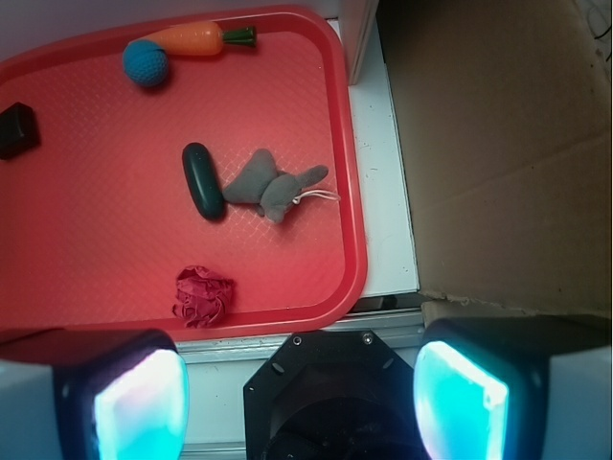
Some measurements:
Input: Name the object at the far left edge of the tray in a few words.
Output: A small black block
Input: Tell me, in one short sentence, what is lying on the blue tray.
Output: The tray is actually red, and it holds several small objects, including a grey plush toy.
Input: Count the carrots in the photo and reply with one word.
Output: One
Input: Give the depth of the blue ball at [146, 62] relative to the camera. [centimeters] No need to be exact.
Output: 27 centimetres
